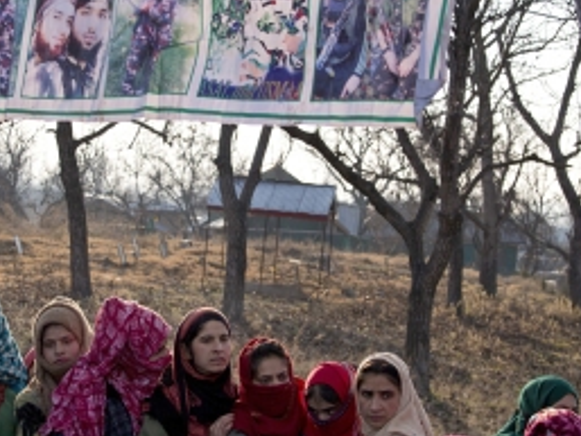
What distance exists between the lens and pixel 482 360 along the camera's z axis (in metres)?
15.5

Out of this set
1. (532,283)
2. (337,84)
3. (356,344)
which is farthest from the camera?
(532,283)

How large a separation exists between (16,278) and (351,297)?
22.3 feet

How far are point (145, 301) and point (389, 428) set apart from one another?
43.0 ft

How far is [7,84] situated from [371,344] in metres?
12.0

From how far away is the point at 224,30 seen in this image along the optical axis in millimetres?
3359

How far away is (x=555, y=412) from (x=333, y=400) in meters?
0.70

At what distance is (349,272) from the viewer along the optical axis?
27.4 meters

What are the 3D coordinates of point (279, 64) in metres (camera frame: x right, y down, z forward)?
(-0.03, -0.47, 3.22)

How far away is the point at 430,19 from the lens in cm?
289

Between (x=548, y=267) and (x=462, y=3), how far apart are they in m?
54.3

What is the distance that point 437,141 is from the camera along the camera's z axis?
9.49 meters

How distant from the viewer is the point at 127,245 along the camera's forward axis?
104 feet

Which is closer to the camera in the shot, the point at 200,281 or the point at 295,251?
the point at 200,281

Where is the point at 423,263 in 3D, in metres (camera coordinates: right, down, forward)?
(1.25, 0.43, 9.70)

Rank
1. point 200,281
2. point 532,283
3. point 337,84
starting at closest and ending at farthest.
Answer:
1. point 337,84
2. point 200,281
3. point 532,283

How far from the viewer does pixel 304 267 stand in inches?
1098

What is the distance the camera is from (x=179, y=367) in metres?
3.42

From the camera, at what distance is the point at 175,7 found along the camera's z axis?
3508 millimetres

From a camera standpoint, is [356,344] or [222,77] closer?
[222,77]

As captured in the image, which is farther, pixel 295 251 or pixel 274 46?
pixel 295 251

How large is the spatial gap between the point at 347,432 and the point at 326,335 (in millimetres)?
12195

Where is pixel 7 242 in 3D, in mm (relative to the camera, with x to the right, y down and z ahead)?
(-6819, 609, 25171)
